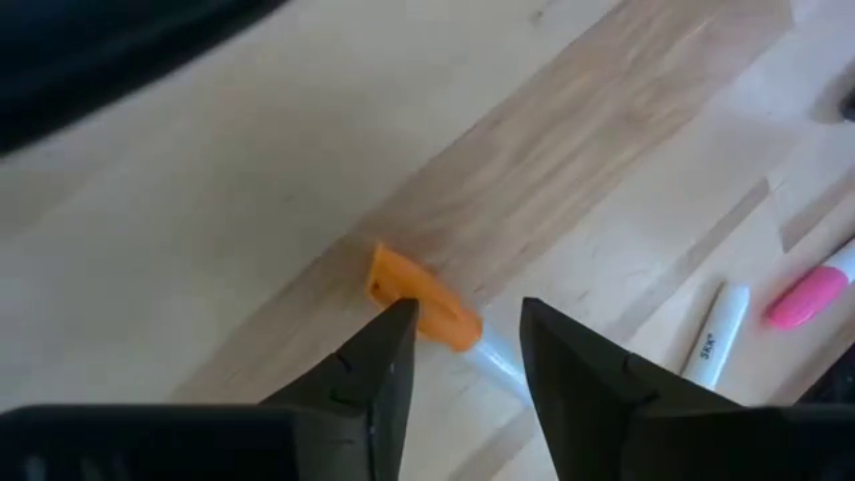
<question>From the camera's angle, does the orange marker seen at column 452, row 326 head right if it's pushed at the pink-capped white marker seen at column 830, row 278?</question>
<answer>yes</answer>
<question>If a sideways scanning beam hits the orange marker seen at column 452, row 326 after the pink-capped white marker seen at column 830, row 278, is it travelling toward the left or right?</question>
<answer>left</answer>
<question>Would the pink-capped white marker seen at column 830, row 278 take up less of the picture if it were relocated to the orange marker seen at column 452, row 326's position?</question>
<answer>no</answer>
<question>If depth keying removed only the more distant of the orange marker seen at column 452, row 326 and the pink-capped white marker seen at column 830, row 278, would the pink-capped white marker seen at column 830, row 278 disappear from the picture?</question>
<answer>yes</answer>
